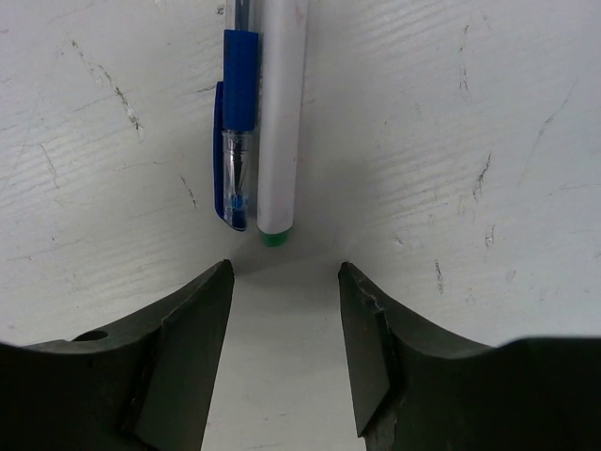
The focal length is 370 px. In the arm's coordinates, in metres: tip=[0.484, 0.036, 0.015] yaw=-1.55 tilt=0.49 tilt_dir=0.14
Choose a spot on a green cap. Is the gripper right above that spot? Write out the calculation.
Green cap: at (276, 240)
Where the gripper would land: (285, 269)
Offset right in the picture ~ -0.004 m
Offset up in the picture ~ 0.014 m
Picture right, in the arm's axes = (cos(yaw), sin(yaw)) = (cos(-1.55), sin(-1.55)) = (0.021, -1.000)
Picture up, in the arm's axes = (-sin(yaw), cos(yaw)) = (1.000, 0.021)
Move = offset right * picture right + offset up * picture up = -0.004 * (0.021, -1.000) + 0.014 * (1.000, 0.021) = (0.014, 0.004) m
Target = tip + move = (0.484, 0.036) + (0.014, 0.004) = (0.498, 0.040) m
Length of the move = sqrt(0.014**2 + 0.004**2) = 0.015 m
Lined up (within 0.02 m)? 0.015 < 0.02, so yes
